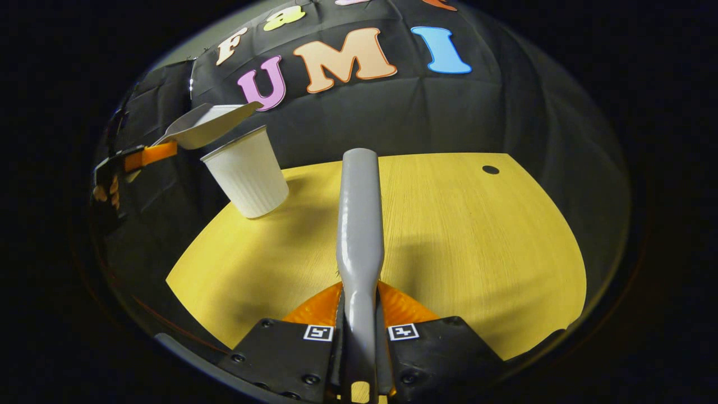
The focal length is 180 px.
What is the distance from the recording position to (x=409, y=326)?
0.214ft

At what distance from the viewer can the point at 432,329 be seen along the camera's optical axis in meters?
0.06

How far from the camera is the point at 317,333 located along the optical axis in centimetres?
6.2

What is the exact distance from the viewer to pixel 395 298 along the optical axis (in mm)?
101

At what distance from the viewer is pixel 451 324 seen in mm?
60

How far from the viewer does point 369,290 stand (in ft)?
0.32

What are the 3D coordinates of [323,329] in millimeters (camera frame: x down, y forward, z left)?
(66, 65, 17)

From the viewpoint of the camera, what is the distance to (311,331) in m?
0.06

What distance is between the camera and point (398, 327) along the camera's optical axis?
0.214ft
